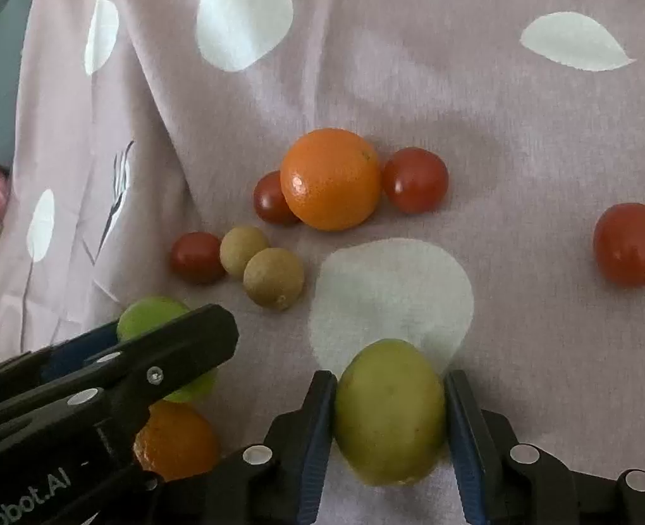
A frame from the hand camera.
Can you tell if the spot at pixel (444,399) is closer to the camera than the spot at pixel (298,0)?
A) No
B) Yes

B

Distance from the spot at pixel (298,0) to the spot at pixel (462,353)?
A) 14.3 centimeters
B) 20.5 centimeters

B

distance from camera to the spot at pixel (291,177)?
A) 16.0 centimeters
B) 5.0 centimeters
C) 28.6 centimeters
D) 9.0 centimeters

A

